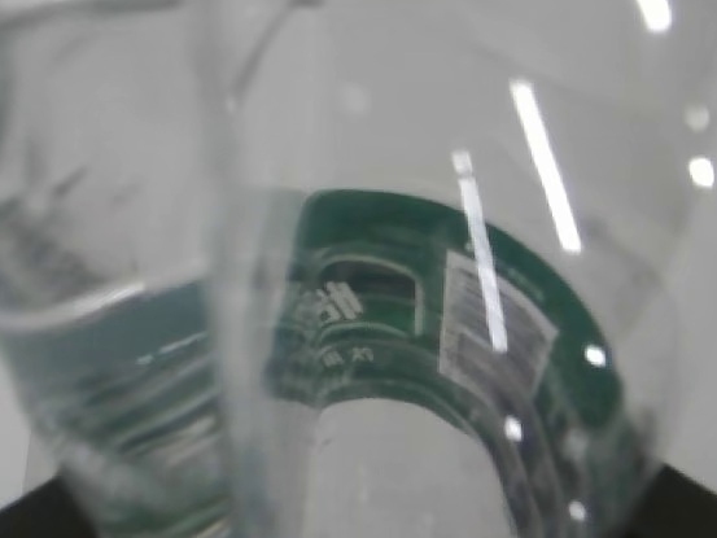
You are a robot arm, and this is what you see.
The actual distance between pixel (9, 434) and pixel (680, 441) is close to 14.2 inches.
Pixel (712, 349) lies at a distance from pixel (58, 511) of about 12.3 inches.
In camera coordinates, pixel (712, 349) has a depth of 12.2 inches.
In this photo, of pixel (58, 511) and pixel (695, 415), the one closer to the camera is pixel (58, 511).
